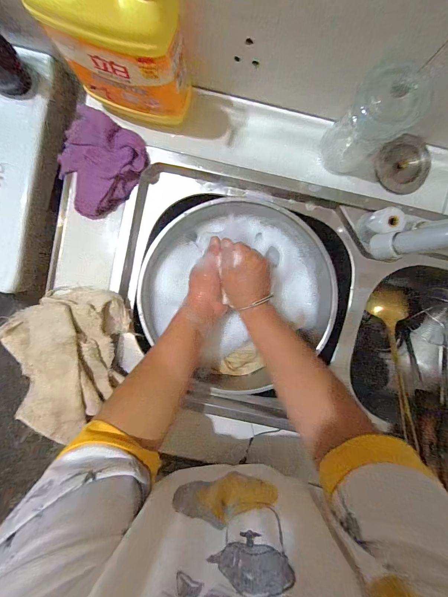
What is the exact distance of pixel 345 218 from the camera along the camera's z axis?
45.0 centimetres

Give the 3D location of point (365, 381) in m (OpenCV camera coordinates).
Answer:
(0.306, 0.179, 0.598)

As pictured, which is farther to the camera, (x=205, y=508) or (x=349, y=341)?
(x=349, y=341)

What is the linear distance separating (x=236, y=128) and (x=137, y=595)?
20.79 inches

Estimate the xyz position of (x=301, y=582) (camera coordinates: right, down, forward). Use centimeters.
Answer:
(5.4, 19.7, 19.2)

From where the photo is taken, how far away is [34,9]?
0.267m

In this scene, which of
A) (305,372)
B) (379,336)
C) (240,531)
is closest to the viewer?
(240,531)

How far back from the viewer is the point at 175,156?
44.1 centimetres

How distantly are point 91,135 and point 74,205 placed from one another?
0.105 metres

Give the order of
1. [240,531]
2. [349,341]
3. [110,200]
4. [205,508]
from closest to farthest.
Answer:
1. [240,531]
2. [205,508]
3. [110,200]
4. [349,341]

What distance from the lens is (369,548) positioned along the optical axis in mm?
219

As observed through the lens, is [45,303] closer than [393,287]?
Yes

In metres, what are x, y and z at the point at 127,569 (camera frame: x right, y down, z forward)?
(-0.067, 0.187, 0.191)

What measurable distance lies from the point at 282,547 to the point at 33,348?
15.87 inches

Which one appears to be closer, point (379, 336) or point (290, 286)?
point (290, 286)

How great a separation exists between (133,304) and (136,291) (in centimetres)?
2.4

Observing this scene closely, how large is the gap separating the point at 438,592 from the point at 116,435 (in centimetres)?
28.2

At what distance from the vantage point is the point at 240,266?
0.404m

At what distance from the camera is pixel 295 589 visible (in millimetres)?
188

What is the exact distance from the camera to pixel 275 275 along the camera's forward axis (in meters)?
0.523

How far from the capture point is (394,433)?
48.9cm

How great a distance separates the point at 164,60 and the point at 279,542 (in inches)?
18.27

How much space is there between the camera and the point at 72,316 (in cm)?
43.1
